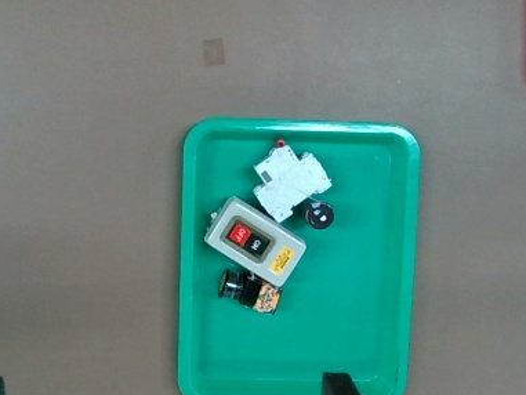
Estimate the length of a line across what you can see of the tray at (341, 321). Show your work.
Real size ≈ 26.2 cm
Opposite edges: (181, 262), (413, 268)
Apparent size = √((413 − 181)² + (268 − 262)²) = 232 px
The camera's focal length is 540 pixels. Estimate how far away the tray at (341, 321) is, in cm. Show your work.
Depth = focal length × real size / apparent size = 540 × 26.2 / 232 = 61.0 cm
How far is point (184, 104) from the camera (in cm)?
61.0
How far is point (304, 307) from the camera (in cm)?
62.9
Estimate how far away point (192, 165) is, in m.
0.58
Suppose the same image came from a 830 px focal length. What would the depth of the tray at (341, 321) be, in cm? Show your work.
Depth = focal length × real size / apparent size = 830 × 26.2 / 232 = 93.7 cm
